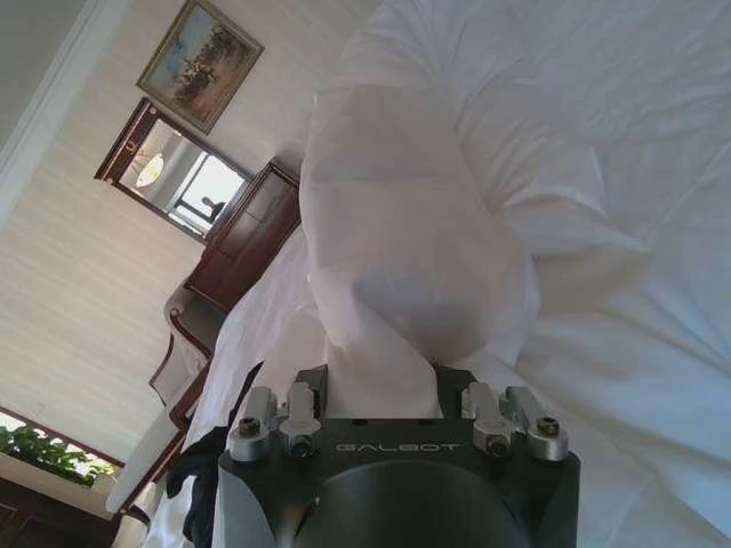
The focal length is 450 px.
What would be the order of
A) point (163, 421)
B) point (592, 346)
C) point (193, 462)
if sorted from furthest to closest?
point (163, 421), point (193, 462), point (592, 346)

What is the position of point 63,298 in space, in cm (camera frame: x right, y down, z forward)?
(-250.0, 18.1, 372.8)

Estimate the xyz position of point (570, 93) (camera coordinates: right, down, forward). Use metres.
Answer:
(0.287, -0.252, 0.610)

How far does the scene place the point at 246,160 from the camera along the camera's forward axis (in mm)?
3573

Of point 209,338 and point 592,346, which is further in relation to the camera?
point 209,338

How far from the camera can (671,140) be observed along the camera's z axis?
1.320ft

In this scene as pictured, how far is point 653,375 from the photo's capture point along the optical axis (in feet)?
0.957

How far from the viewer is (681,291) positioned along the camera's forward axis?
317 millimetres

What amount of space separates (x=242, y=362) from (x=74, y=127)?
10.486ft

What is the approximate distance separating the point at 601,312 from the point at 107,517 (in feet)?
18.727

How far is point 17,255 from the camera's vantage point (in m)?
3.574

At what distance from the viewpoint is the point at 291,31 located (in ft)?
10.887

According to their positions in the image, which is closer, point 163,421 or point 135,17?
point 135,17

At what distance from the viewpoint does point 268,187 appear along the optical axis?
3.211 meters

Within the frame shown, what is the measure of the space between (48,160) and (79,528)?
11.565ft

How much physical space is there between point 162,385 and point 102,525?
6.144ft

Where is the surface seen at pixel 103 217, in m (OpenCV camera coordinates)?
(-2.069, -0.478, 3.570)

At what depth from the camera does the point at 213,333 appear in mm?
3432

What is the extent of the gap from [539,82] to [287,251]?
3.680 feet

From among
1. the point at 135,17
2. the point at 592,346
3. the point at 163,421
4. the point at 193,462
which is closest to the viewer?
the point at 592,346

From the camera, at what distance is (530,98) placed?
1.816 feet

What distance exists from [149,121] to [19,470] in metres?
3.780

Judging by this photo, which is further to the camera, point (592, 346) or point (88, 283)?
point (88, 283)
